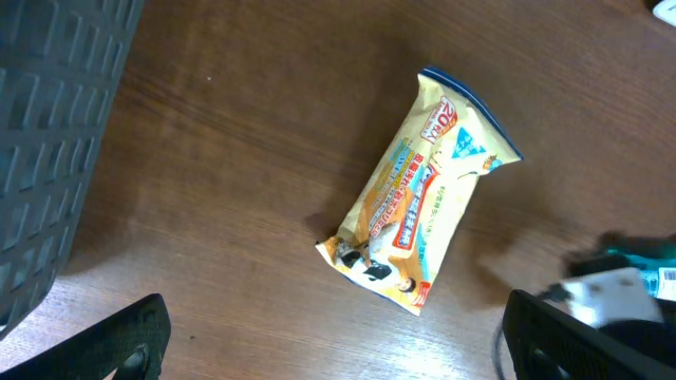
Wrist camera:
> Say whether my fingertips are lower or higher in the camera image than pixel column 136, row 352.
higher
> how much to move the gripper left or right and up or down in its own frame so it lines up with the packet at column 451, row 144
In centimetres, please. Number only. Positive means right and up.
[10.1, -2.6]
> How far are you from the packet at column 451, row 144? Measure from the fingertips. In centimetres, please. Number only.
24.7
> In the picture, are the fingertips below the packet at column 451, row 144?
yes
